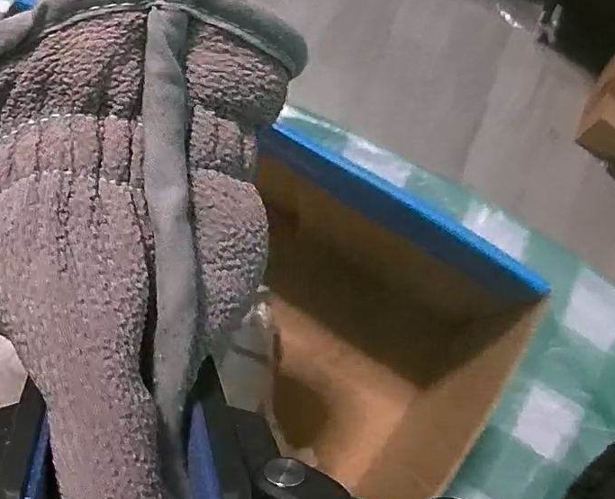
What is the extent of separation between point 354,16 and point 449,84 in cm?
24.3

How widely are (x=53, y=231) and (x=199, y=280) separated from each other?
0.086 feet

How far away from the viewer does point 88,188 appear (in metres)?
0.084

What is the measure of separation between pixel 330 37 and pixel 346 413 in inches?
38.28

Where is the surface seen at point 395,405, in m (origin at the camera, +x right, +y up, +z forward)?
(0.045, -0.072, 0.255)

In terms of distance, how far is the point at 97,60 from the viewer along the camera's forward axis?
0.086 metres

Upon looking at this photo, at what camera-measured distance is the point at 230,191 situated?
0.099 meters

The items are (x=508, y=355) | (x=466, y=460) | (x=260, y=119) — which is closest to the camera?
(x=260, y=119)

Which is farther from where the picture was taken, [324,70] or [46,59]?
[324,70]

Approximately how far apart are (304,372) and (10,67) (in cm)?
20.1

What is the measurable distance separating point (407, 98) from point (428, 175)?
32.53 inches

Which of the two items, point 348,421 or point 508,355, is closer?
point 508,355

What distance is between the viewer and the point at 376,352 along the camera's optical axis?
0.260 meters

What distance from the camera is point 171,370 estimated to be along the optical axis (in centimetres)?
8.8

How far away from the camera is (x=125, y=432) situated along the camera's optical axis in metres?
0.079

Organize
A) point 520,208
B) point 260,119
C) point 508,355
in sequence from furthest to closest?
point 520,208 > point 508,355 > point 260,119

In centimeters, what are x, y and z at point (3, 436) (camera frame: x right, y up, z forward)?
(-4.7, -3.1, 7.6)

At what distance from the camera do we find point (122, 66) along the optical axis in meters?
0.088

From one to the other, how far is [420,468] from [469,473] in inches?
3.67

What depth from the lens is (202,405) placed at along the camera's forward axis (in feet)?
0.295

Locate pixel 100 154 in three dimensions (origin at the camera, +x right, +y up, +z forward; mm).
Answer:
(-34, 16, 87)

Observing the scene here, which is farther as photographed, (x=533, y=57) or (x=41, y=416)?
(x=533, y=57)

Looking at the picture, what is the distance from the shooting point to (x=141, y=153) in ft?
0.297
